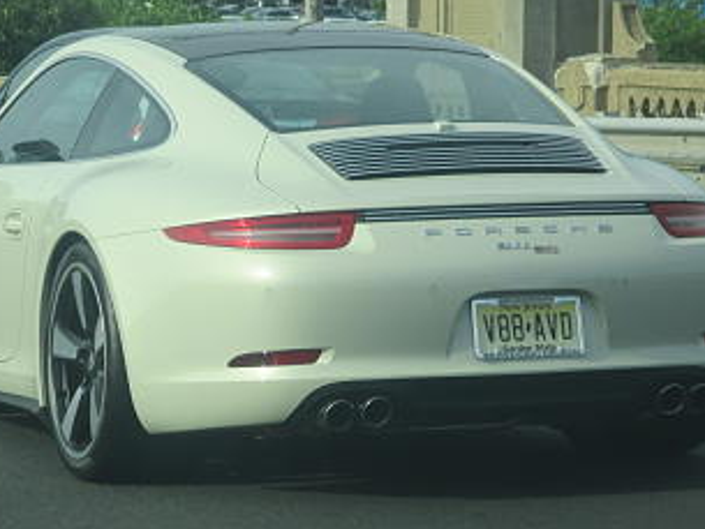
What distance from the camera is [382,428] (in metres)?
7.80

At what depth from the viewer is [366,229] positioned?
782cm

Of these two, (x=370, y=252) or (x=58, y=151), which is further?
(x=58, y=151)

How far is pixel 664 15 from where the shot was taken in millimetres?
44700

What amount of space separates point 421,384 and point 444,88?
1.34 m

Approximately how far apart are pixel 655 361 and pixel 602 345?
19cm

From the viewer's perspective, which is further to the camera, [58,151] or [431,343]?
[58,151]

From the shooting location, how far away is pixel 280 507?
804cm

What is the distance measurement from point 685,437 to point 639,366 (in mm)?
999

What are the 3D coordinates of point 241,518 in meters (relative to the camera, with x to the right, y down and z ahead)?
(-0.31, 0.72, 7.82)

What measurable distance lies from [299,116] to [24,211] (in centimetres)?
104

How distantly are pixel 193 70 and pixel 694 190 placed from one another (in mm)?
1609

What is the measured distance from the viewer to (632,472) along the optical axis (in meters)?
8.78

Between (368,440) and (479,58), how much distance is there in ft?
4.55

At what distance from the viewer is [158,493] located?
8.28 m

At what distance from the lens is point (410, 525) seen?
7.72 m

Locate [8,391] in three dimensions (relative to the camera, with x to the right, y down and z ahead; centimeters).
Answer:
(-114, 42, 907)

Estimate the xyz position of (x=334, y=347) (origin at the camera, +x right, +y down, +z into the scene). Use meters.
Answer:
(-0.05, 0.23, 7.73)

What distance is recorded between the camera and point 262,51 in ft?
29.2

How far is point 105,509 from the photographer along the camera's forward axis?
26.1ft
